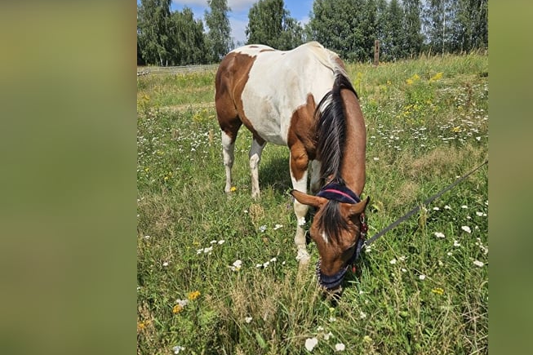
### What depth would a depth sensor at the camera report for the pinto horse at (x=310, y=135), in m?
2.81

